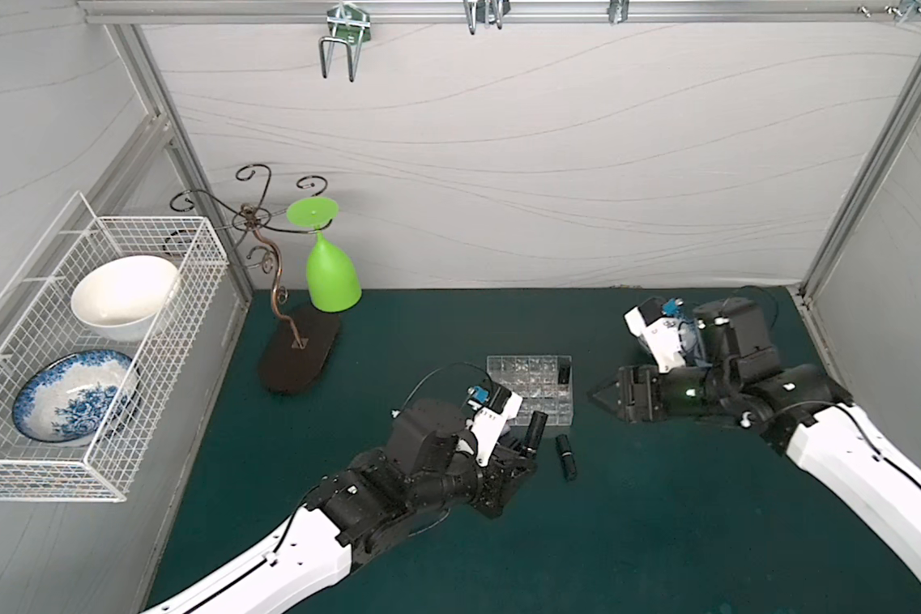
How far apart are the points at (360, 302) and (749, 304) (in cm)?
61.7
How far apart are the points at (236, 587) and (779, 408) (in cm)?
48.9
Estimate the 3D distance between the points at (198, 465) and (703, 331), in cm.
82.0
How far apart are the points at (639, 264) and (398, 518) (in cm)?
83.6
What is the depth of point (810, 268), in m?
1.247
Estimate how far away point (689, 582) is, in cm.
86.8
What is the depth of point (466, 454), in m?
0.696
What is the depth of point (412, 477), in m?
0.571
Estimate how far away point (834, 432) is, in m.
0.525
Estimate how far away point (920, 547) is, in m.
0.461
